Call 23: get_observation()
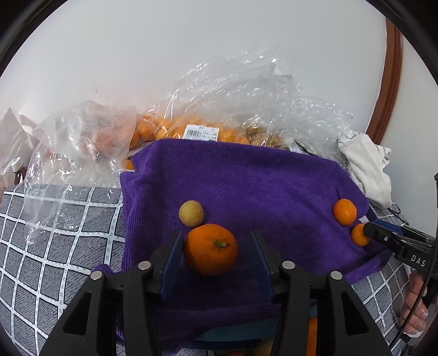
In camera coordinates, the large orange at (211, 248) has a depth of 11 centimetres.
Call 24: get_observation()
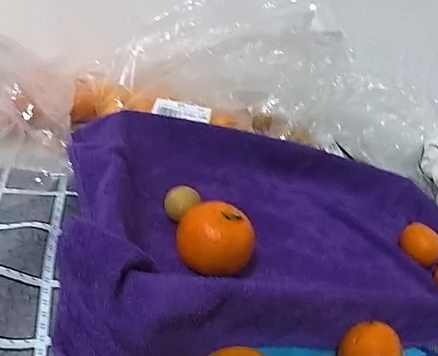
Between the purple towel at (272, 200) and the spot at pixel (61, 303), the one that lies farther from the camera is the purple towel at (272, 200).
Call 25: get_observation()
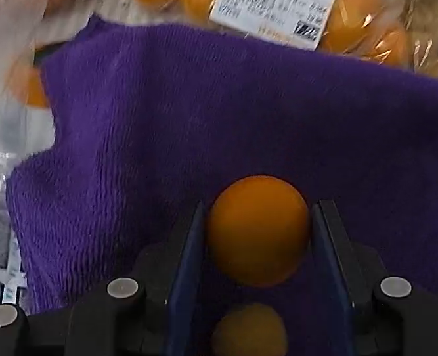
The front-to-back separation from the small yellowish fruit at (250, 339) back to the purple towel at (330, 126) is 5 centimetres.
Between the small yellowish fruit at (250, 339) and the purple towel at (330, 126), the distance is 10 centimetres.
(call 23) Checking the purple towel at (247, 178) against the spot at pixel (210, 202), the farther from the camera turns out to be the purple towel at (247, 178).
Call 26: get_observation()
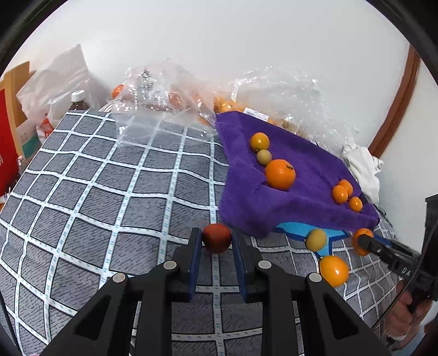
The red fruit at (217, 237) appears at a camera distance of 11 centimetres.
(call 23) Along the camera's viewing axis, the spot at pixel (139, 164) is 18 centimetres out.
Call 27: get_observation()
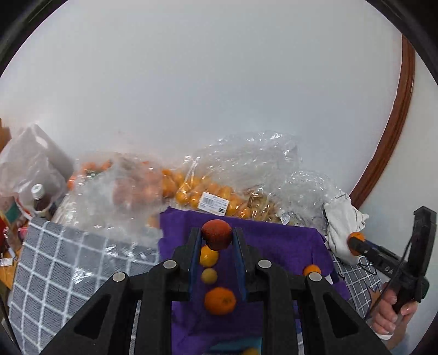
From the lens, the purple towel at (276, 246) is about 33 centimetres away.
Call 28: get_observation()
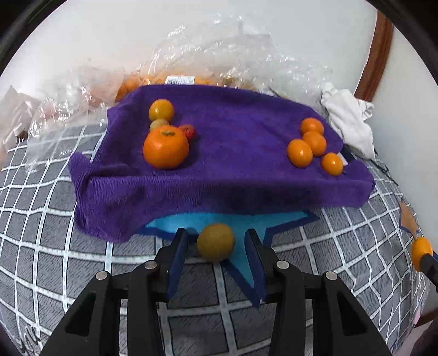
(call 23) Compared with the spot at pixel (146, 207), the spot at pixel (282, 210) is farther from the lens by 6 centimetres.
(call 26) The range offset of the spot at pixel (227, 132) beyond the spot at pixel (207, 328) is 14 centimetres.
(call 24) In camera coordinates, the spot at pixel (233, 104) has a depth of 43 centimetres.
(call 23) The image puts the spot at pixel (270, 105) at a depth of 31 centimetres.
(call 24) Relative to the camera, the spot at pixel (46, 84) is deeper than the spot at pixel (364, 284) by 7 centimetres.
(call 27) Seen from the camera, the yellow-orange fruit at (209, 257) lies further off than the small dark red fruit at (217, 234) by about 13 centimetres.
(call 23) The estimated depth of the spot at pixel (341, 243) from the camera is 17 centimetres.
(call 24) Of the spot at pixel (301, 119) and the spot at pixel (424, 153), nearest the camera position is the spot at pixel (301, 119).
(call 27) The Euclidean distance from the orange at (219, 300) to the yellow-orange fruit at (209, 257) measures 7 centimetres.
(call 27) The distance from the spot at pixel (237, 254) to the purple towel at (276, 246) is 28 centimetres.
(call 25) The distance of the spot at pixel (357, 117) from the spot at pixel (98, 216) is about 12 centimetres.
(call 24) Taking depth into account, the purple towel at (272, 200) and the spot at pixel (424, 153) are 38 centimetres apart.
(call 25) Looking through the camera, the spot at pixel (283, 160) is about 16 centimetres away.
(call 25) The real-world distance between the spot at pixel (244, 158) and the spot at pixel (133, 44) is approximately 6 centimetres.
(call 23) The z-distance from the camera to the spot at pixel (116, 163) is 18 centimetres.
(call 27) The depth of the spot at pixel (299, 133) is 39 centimetres.
